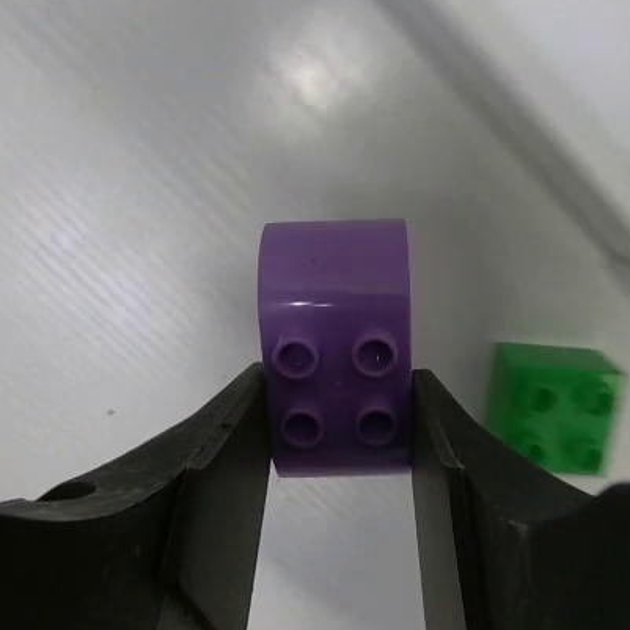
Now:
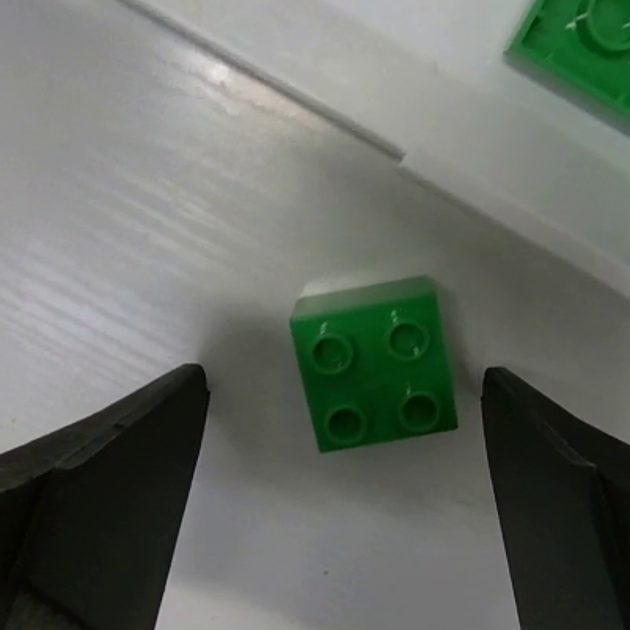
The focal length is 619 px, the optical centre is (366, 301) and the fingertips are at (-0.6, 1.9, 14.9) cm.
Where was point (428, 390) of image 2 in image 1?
[600, 445]
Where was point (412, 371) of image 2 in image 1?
[593, 428]
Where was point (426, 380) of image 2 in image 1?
[598, 437]
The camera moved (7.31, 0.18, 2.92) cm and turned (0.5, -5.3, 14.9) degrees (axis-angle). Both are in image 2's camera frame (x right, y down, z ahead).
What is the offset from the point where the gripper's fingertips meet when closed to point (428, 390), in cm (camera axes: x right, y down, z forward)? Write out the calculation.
In image 1: (600, 445)
Lens distortion: small
Corrected for the turn = (600, 445) rotated by (-0.5, 5.3, -14.9) degrees = (700, 381)
Disparity in x = 700 - 428 = 272 px
Pixels from centre = 700 - 366 = 334 px
Depth = (focal length * move right - pixels from centre * move ahead) / disparity = (619 * 7.31 - 334 * 2.92) / 272 = (4524.89 - 975.28) / 272 = 3549.61 / 272 = 13.1 cm
Right of the camera = (x - centre x) * depth / focal length = (428 - 366) * 13.1 / 619 = 1.3 cm
Down from the camera = (y - centre y) * depth / focal length = (390 - 301) * 13.1 / 619 = 1.9 cm
From the fingertips = (right, down, depth) - fingertips = (1.3, 1.9, 13.1) - (-0.6, 1.9, 14.9) = (1.9, 0.0, -1.8) cm
Between the fingers? maybe
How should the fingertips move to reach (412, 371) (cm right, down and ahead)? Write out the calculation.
In image 1: (593, 428)
Lens distortion: small
Corrected for the turn = (593, 428) rotated by (-0.5, 5.3, -14.9) degrees = (688, 366)
Disparity in x = 688 - 412 = 276 px
Pixels from centre = 688 - 366 = 322 px
Depth = (focal length * move right - pixels from centre * move ahead) / disparity = (619 * 7.31 - 322 * 2.92) / 276 = (4524.89 - 940.24) / 276 = 3584.65 / 276 = 13.0 cm
Right of the camera = (x - centre x) * depth / focal length = (412 - 366) * 13.0 / 619 = 1.0 cm
Down from the camera = (y - centre y) * depth / focal length = (371 - 301) * 13.0 / 619 = 1.5 cm
From the fingertips = (right, down, depth) - fingertips = (1.0, 1.5, 13.0) - (-0.6, 1.9, 14.9) = (1.6, -0.4, -1.9) cm
Between the fingers? maybe
